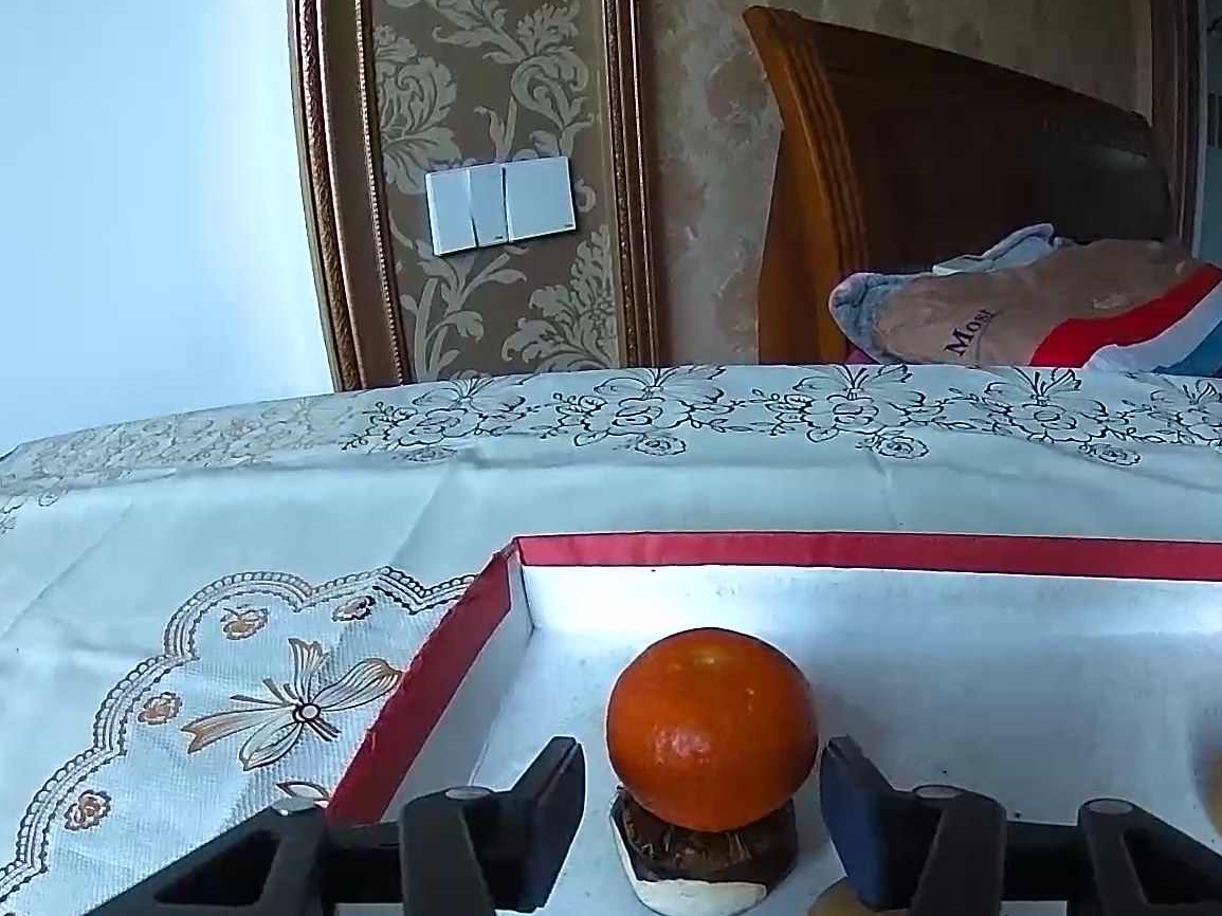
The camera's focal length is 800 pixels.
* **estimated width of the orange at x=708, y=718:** 42 millimetres
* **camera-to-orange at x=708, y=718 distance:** 148 millimetres
